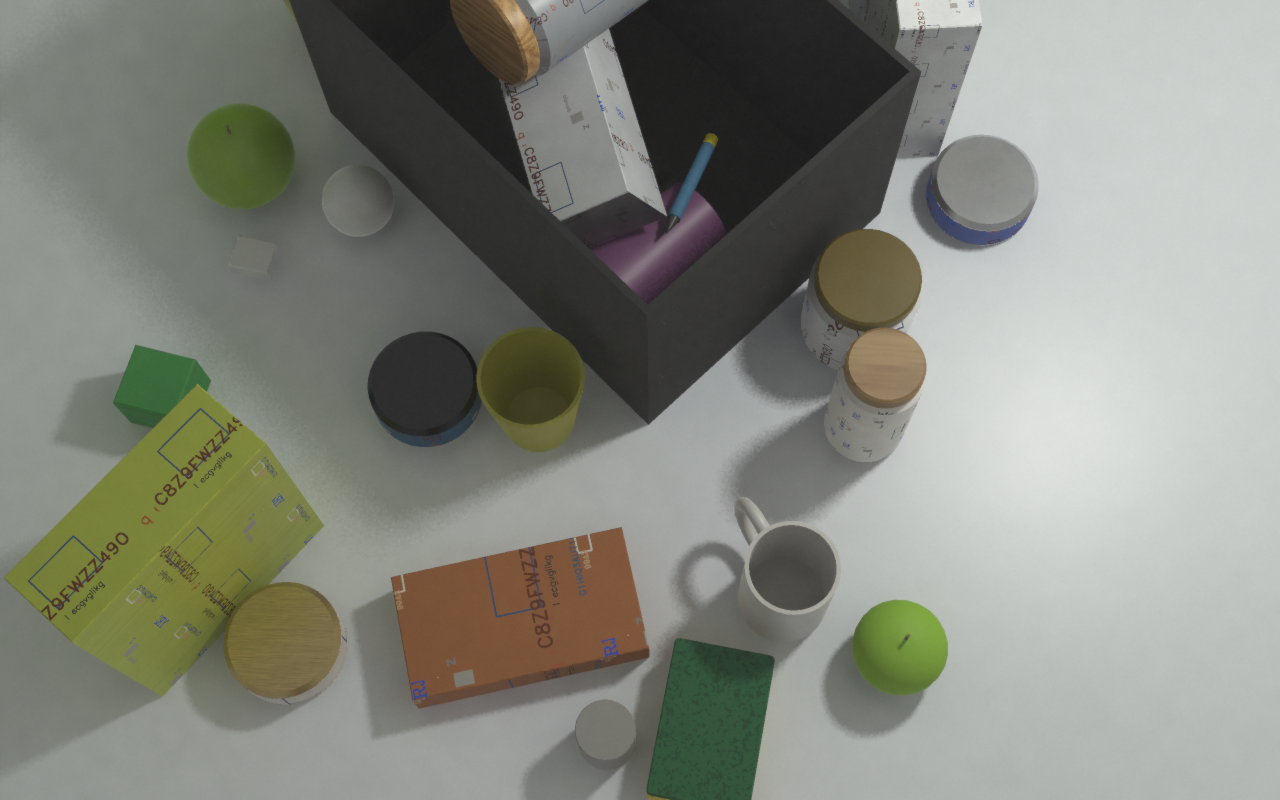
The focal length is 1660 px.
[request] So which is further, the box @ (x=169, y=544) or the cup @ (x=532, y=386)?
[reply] The cup.
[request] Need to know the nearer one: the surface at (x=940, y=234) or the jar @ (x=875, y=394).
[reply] The jar @ (x=875, y=394).
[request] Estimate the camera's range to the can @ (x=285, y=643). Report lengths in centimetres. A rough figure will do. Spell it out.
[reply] One hundred nineteen centimetres.
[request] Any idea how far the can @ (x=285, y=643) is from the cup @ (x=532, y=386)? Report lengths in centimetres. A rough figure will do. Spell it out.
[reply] Twenty-seven centimetres.
